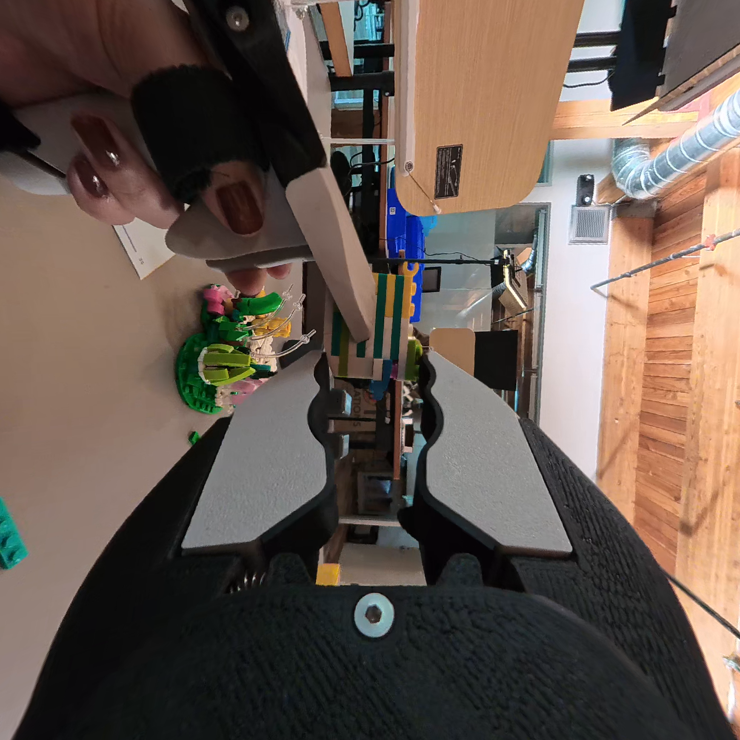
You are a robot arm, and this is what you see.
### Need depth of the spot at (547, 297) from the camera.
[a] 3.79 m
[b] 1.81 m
a

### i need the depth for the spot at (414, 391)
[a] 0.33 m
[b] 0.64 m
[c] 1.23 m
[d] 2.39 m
d

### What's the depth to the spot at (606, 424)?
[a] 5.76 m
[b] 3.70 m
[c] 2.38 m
b

